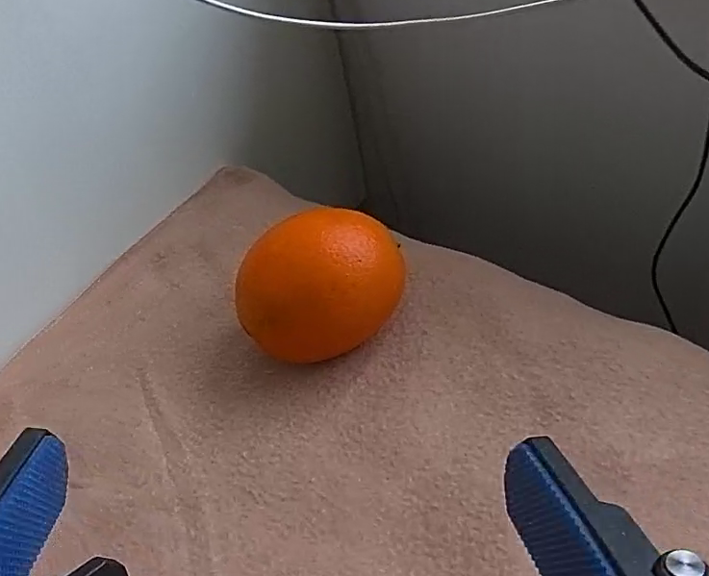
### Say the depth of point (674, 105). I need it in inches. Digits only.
11.6

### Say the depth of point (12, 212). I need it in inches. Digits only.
10.0

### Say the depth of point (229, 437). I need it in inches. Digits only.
9.7

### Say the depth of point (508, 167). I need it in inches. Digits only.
16.1

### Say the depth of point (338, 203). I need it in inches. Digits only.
19.8

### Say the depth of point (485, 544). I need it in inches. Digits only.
7.9

